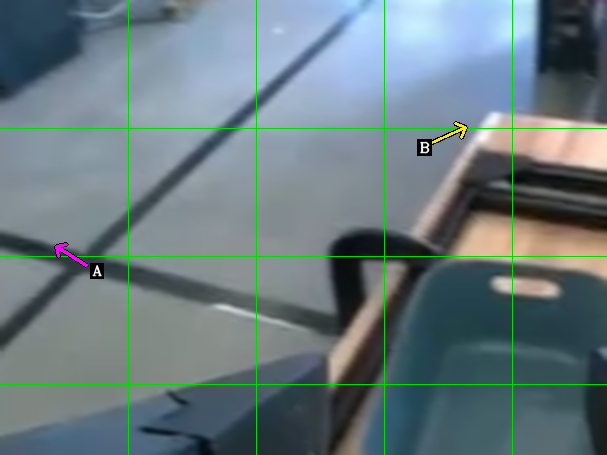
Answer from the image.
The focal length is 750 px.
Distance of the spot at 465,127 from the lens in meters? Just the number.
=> 2.54
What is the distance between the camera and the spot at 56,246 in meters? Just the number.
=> 2.39
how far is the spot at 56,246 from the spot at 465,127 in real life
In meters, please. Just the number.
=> 1.38
